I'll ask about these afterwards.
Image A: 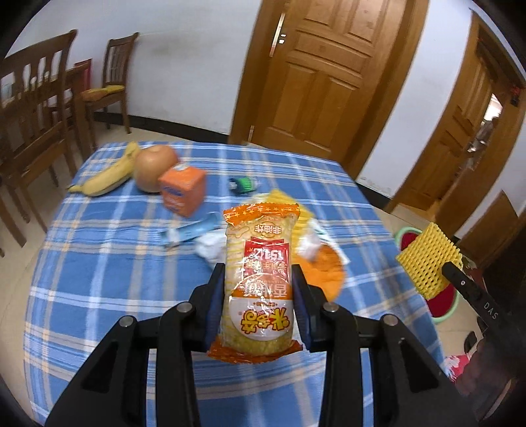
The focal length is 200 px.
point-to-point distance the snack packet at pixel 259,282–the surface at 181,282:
12.1cm
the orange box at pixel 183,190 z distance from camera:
21.4cm
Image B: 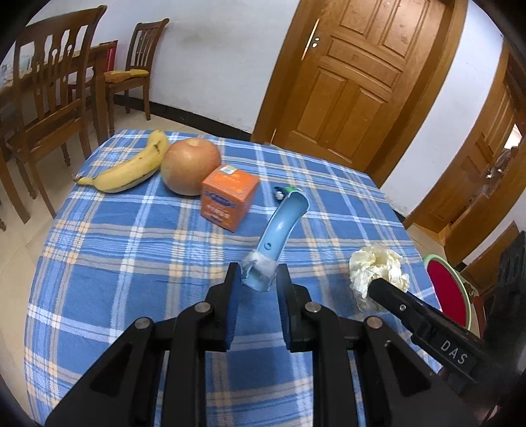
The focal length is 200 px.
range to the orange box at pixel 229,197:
18.4cm
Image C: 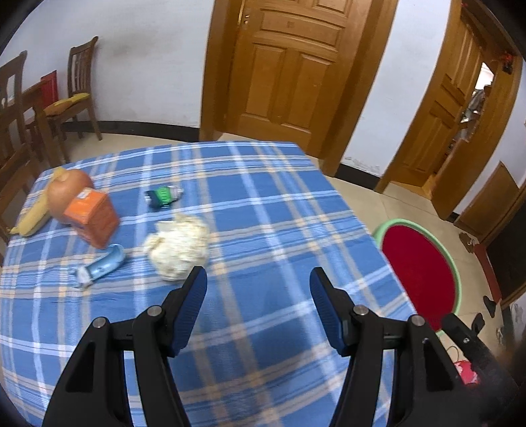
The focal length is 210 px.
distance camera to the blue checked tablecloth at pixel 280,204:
28.0cm
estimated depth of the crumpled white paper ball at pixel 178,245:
15.5cm
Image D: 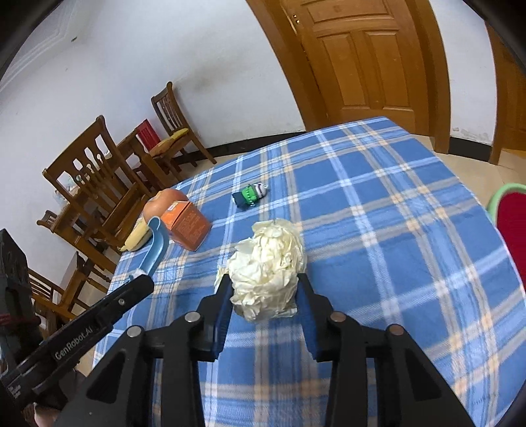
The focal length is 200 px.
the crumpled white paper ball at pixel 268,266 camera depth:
11.2cm
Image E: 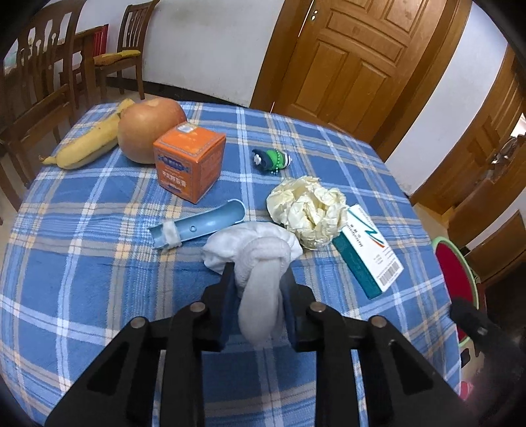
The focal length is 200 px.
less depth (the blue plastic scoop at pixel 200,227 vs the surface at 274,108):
The blue plastic scoop at pixel 200,227
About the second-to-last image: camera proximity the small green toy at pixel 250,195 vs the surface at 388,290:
The surface at 388,290
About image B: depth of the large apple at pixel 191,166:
19.0cm
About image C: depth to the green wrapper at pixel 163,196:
22.7cm
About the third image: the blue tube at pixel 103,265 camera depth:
16.1cm
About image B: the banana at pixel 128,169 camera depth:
18.9cm
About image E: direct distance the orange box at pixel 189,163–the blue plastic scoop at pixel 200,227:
5.1cm
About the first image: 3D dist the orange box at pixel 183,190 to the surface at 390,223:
155.6cm
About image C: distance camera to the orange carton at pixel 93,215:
15.3cm
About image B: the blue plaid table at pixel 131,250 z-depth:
16.1cm
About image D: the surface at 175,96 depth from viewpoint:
140.2cm
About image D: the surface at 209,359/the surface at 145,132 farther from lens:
The surface at 145,132
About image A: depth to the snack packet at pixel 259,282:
9.9cm
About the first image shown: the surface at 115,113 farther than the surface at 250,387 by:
122.0cm
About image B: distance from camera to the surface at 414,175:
106.5cm
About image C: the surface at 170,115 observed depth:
122.0cm
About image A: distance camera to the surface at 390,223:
132.9cm
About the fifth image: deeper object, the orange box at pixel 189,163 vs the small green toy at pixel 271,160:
The small green toy
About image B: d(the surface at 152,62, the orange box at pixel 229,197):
182.5cm
